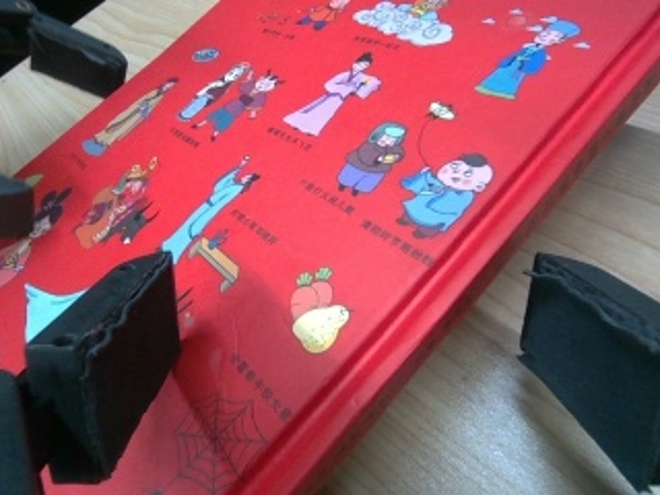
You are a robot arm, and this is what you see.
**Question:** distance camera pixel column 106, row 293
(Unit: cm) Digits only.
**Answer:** 7.2

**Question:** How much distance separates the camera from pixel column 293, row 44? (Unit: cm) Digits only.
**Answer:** 16.8

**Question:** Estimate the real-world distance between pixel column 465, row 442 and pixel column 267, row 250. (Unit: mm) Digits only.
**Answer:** 66

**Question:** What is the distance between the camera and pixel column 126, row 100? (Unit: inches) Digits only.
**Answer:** 7.4

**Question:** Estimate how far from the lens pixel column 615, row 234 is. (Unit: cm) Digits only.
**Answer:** 12.6

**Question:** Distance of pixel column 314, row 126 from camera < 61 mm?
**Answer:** No

